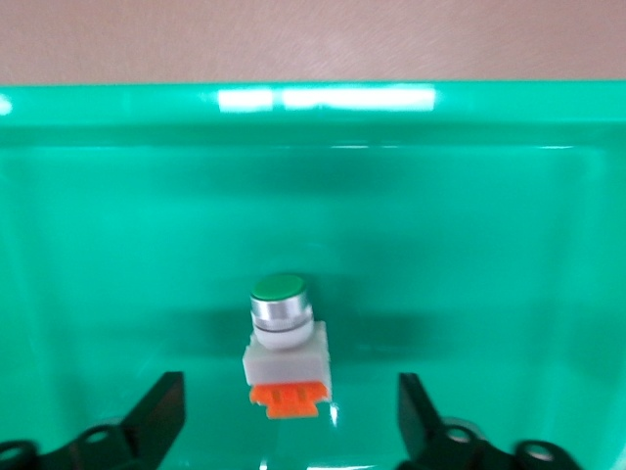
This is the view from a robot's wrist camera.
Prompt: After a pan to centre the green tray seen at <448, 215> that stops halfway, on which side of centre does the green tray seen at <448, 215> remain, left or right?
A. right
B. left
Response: A.

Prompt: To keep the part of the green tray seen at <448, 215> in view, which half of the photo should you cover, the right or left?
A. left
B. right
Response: A.

